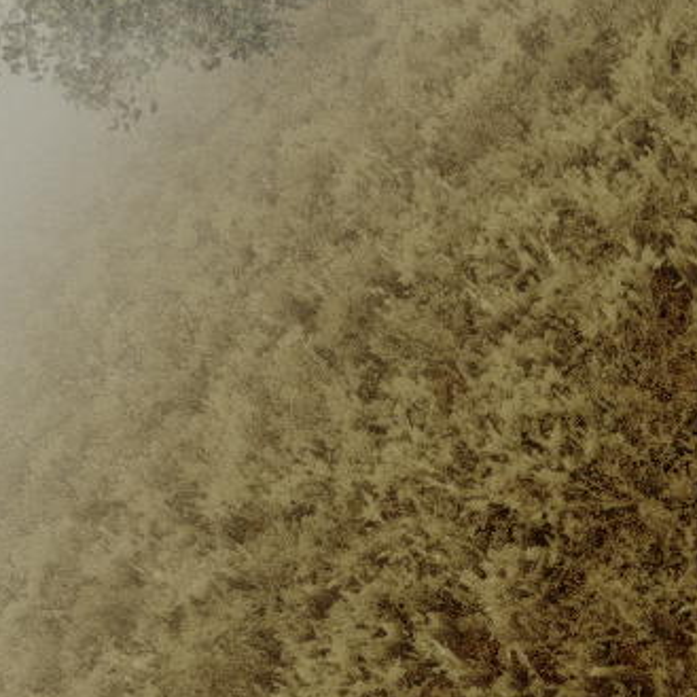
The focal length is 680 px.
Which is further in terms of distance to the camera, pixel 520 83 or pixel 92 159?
pixel 92 159

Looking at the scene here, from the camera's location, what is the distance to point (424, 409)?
15.1 feet

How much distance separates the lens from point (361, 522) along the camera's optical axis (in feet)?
15.0

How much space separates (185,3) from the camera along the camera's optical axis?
37.7ft

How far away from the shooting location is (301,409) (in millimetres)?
5420

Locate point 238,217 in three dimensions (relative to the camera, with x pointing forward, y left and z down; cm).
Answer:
(901, 137, -170)

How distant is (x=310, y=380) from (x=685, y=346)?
3.12 meters

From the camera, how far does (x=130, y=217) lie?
12.9m

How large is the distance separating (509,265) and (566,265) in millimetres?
616

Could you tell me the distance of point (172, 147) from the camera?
48.0ft

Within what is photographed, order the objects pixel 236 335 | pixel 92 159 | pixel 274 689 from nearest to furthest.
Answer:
pixel 274 689
pixel 236 335
pixel 92 159

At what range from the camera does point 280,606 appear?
4.75 meters

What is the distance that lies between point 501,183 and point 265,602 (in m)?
3.32

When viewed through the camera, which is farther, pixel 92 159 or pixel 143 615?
pixel 92 159

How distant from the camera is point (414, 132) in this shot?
23.2 ft

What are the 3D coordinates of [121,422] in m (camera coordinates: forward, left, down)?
(7.84, 2.44, 0.81)

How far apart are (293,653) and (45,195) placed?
70.9ft

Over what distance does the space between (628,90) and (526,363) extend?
2.13 metres

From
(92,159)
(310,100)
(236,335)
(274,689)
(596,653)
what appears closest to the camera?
(596,653)

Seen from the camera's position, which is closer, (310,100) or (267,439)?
(267,439)

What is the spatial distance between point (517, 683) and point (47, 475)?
6.82 meters

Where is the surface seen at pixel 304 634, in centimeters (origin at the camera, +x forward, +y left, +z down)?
(440, 26, 183)

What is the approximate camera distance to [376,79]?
8.42 meters
